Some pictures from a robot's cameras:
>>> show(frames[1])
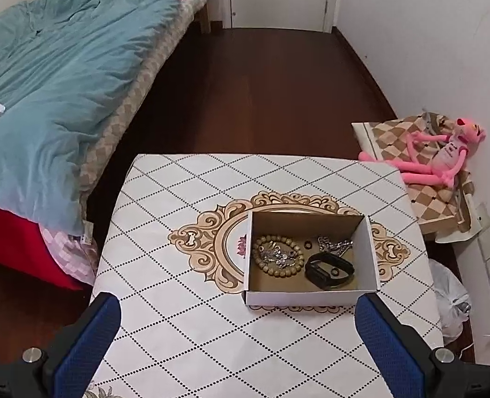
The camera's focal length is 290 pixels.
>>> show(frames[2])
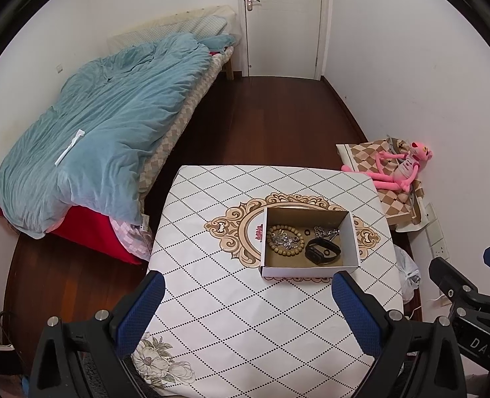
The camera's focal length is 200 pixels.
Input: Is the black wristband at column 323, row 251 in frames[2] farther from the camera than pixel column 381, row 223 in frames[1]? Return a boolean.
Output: false
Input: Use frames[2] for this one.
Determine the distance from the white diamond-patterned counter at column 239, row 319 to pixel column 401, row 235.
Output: about 916 millimeters
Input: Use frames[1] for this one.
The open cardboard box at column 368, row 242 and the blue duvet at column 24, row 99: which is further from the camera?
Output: the blue duvet
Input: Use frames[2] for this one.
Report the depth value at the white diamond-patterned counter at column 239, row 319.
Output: about 327 millimeters
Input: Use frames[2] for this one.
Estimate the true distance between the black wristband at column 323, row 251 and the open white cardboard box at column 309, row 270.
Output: about 89 millimeters
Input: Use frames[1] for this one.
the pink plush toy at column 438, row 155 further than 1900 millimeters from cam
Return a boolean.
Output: false
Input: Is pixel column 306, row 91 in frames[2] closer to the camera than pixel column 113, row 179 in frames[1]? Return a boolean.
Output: false
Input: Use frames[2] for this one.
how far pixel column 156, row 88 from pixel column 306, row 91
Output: about 1650 millimeters
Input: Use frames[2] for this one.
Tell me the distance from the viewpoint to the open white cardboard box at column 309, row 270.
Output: about 327 millimeters
